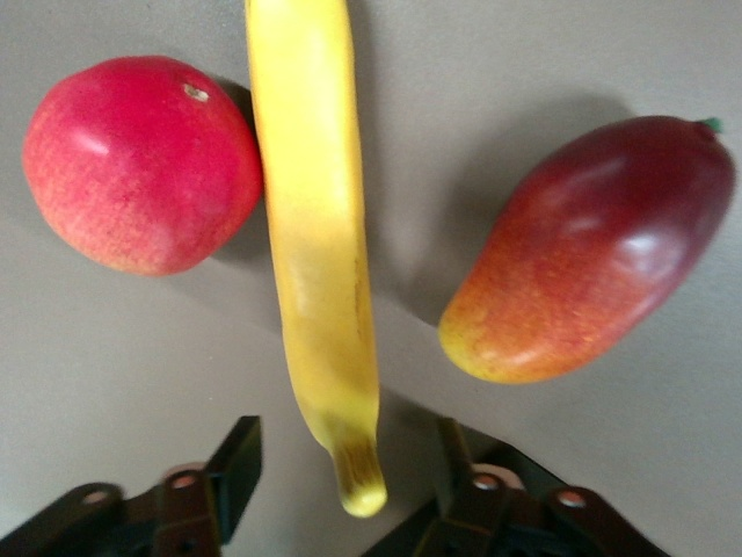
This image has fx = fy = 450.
Question: Find the true width of the pinkish-red round fruit at pixel (139, 163). Roughly is fine. Don't use digits.
Answer: Three inches

Question: what is distance between the pinkish-red round fruit at pixel (139, 163) and the banana at pixel (319, 257)
Roughly is fine. Don't use digits.
Answer: Three inches

Question: Compare the pinkish-red round fruit at pixel (139, 163) with the banana at pixel (319, 257): which one is closer to the camera?
Answer: The pinkish-red round fruit

